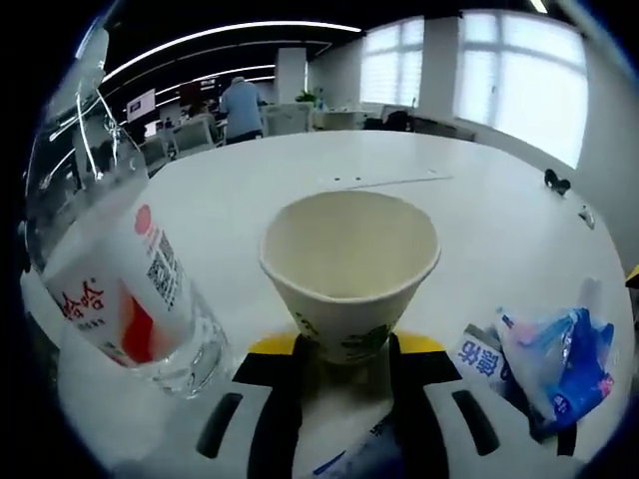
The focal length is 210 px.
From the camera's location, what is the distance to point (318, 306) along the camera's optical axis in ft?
0.209

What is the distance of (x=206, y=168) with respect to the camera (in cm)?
43.7

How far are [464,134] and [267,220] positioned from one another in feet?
8.298

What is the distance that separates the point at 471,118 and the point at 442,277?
2774 mm

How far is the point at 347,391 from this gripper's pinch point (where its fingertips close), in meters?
0.041

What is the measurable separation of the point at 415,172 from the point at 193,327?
0.439 meters

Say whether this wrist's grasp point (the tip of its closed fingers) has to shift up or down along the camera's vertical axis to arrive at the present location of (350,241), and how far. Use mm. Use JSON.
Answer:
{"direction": "up", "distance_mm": 52}

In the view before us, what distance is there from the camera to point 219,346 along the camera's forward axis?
0.088 meters

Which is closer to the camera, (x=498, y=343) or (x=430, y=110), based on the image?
(x=498, y=343)

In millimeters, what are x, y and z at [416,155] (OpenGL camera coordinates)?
(216, 256, -532)

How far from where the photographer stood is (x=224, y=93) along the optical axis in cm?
164.4

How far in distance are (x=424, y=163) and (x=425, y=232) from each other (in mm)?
457

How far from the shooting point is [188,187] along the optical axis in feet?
1.116

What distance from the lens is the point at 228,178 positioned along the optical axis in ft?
1.185

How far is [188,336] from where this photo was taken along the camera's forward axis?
61 mm

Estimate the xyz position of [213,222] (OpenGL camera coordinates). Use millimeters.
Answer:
(-163, 30, -235)

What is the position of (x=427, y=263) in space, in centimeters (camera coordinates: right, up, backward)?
(3.4, -0.7, -7.8)

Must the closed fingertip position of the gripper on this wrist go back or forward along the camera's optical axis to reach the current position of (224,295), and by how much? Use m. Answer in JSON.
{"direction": "forward", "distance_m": 0.026}

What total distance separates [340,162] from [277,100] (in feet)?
18.550

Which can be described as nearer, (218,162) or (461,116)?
(218,162)

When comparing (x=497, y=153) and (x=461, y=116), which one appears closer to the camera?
(x=497, y=153)

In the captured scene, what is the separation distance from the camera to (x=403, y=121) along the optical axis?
2135 millimetres

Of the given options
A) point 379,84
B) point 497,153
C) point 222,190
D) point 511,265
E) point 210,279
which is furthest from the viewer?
point 379,84

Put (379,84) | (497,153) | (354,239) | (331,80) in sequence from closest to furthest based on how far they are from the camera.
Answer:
(354,239), (497,153), (379,84), (331,80)

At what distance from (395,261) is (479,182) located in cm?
45.7

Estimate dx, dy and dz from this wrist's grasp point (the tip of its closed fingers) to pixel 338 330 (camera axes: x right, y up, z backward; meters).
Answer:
(0.002, 0.019, 0.051)

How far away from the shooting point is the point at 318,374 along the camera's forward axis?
108 millimetres
